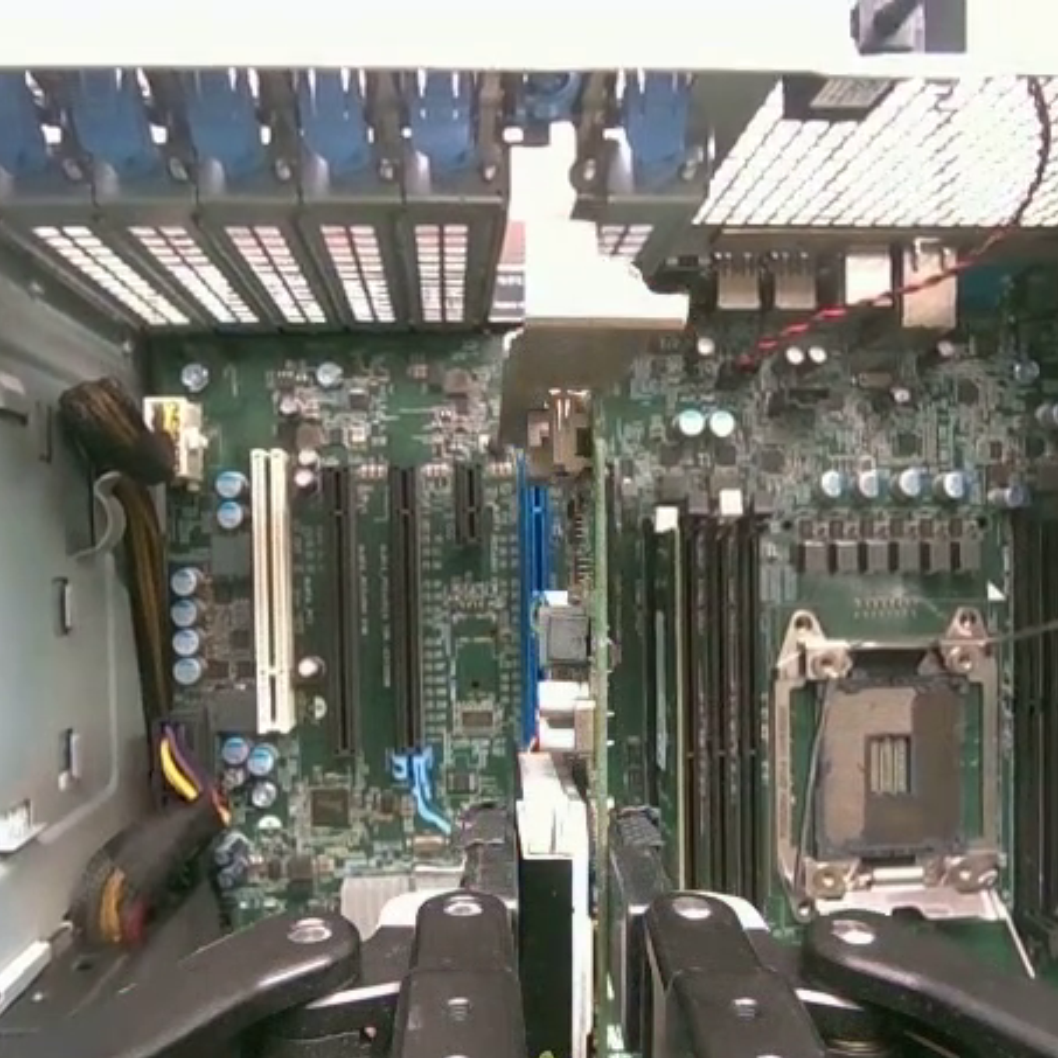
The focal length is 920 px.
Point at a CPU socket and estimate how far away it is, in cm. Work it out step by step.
Location: (893, 816)
Edge pixels: (771, 766), (998, 763)
Size in pixels = sqrt((998 - 771)^2 + (766 - 763)^2) = 227 px
Actual size ≈ 7.8 cm
Distance = focal length * actual size / size in pixels = 920 * 7.8 / 227 = 31.6 cm
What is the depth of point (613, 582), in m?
0.296
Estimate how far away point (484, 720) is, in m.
0.294
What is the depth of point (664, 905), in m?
0.112
